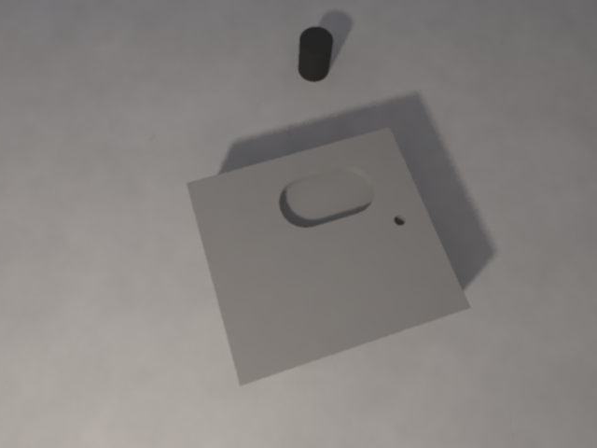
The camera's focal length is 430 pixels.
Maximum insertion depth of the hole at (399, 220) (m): 0.010 metres
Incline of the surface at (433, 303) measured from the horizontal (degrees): 0 deg
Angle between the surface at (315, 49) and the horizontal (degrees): 2 deg
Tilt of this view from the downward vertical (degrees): 19 deg
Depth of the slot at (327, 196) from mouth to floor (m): 0.010 metres
